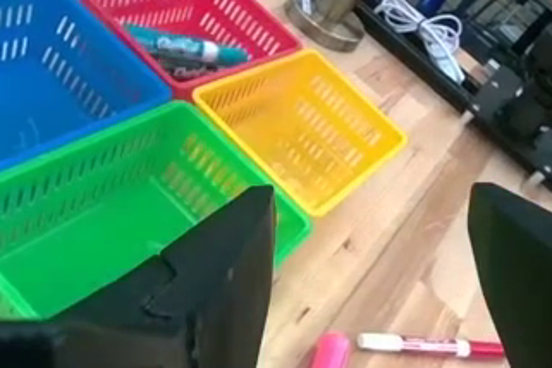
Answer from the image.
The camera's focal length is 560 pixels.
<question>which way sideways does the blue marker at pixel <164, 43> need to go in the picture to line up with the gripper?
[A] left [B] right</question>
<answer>[B] right</answer>
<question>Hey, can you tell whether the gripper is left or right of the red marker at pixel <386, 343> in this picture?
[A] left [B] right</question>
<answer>[A] left</answer>
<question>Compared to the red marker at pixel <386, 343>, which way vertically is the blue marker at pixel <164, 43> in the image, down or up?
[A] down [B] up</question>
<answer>[B] up</answer>
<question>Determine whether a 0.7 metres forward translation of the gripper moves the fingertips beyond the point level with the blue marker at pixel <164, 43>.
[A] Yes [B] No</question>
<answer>[A] Yes</answer>
